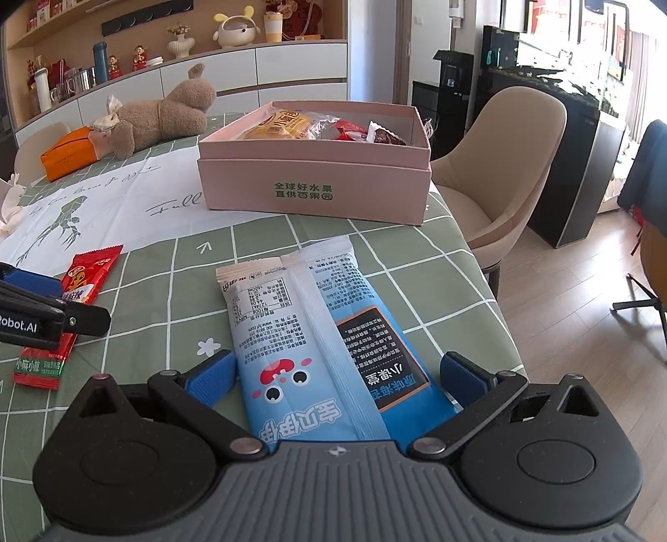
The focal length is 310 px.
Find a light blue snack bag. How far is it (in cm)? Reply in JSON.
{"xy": [327, 365], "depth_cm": 13.4}
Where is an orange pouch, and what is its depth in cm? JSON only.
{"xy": [82, 153], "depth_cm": 42.1}
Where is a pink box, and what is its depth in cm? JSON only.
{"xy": [323, 177], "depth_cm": 23.0}
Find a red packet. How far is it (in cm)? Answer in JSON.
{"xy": [94, 264], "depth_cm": 19.9}
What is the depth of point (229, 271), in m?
0.18
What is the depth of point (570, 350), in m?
1.01
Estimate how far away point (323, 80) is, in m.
1.18
